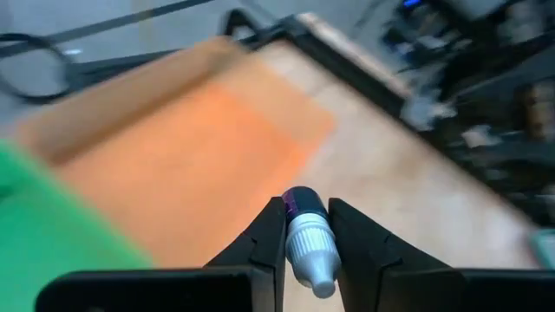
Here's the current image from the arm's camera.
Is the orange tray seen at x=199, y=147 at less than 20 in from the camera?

Yes

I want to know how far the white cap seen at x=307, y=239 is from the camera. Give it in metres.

0.08

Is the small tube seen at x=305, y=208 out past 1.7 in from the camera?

Yes

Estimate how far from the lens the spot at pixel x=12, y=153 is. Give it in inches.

7

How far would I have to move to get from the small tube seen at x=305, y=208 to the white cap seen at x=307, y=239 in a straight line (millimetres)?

16

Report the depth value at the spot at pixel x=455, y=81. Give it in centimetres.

58

